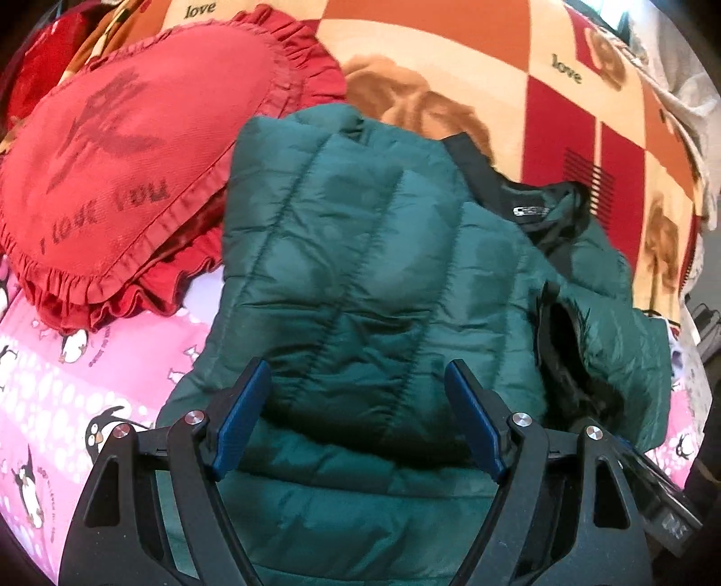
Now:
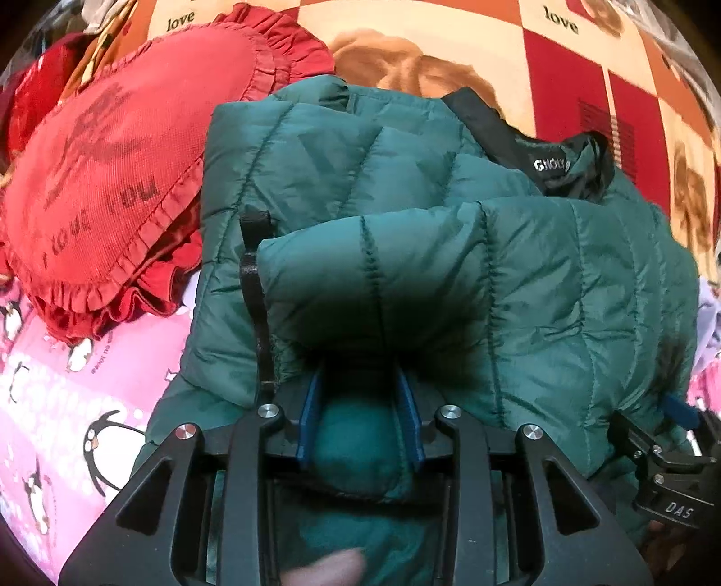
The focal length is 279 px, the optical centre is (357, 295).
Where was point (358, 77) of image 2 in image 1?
[367, 104]
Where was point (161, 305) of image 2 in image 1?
[162, 305]
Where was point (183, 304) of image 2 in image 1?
[183, 307]
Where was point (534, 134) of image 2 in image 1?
[519, 179]
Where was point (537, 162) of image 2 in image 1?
[518, 209]
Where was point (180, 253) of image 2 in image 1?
[182, 256]
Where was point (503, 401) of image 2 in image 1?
hidden
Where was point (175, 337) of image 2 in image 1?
[176, 338]
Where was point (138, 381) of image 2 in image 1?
[142, 379]
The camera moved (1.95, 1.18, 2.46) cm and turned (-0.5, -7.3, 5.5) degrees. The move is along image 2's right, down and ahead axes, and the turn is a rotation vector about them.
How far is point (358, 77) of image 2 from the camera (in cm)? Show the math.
In image 1: (367, 104)
Lens distortion: too large to triangulate
Depth ≈ 20.9 cm
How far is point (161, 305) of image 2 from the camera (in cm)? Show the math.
In image 1: (162, 305)
Lens distortion: too large to triangulate
Depth ≈ 16.5 cm
